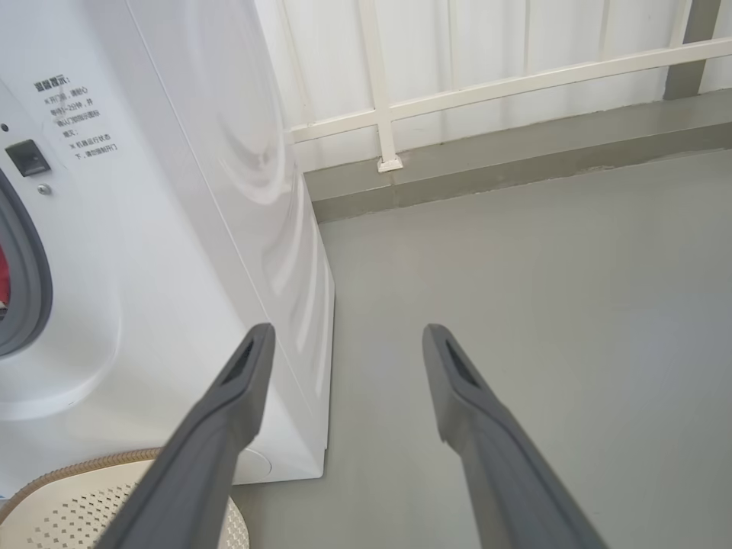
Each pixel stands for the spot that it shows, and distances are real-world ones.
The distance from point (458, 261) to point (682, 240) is 15.7 inches.
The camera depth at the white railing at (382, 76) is 36.0 inches.
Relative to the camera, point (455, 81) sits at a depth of 37.2 inches.
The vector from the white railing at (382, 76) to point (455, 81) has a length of 7.3 inches.
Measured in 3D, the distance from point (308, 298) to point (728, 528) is 20.7 inches.
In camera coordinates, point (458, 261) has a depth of 31.4 inches.
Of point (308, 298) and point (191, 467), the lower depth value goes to point (191, 467).
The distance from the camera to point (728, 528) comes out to 14.9 inches.
